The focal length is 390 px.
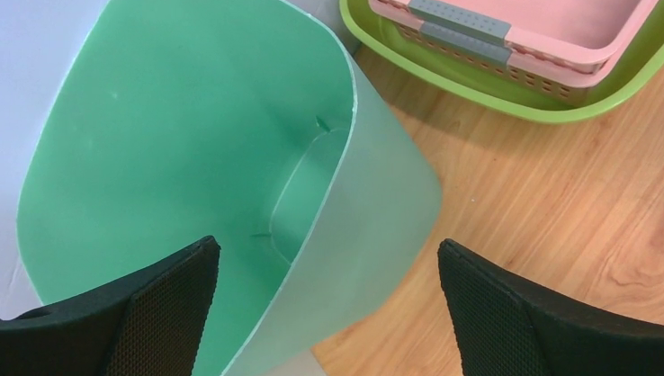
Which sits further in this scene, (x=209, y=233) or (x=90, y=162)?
(x=209, y=233)

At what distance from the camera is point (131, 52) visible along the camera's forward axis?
26.5 centimetres

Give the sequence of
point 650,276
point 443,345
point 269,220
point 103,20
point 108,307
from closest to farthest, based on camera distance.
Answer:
point 108,307 < point 103,20 < point 650,276 < point 443,345 < point 269,220

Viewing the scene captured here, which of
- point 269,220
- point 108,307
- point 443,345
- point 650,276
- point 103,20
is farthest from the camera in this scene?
point 269,220

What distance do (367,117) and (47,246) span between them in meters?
0.232

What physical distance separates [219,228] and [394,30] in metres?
0.280

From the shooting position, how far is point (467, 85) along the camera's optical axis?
37.6 cm

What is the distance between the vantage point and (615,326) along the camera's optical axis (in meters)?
0.067

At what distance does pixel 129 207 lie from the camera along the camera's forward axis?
0.311m

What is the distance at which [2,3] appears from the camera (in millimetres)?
206

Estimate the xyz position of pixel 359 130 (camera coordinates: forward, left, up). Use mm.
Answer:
(159, -11, 23)

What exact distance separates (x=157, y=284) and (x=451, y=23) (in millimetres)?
275

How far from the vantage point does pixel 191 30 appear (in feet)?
0.900

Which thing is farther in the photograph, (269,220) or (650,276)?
(269,220)

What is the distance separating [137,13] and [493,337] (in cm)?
27.1

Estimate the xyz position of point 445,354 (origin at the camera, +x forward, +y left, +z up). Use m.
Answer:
(0.362, -0.107, -0.157)

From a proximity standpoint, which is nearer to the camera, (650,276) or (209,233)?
(650,276)

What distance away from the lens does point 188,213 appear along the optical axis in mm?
365

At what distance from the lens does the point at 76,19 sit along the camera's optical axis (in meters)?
0.235

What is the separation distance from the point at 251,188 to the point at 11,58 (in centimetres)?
24.0

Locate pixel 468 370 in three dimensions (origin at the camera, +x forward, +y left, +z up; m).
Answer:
(0.116, -0.041, -0.055)

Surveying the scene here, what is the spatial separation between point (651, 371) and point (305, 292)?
14.4 cm

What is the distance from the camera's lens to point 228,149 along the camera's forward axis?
1.238 feet
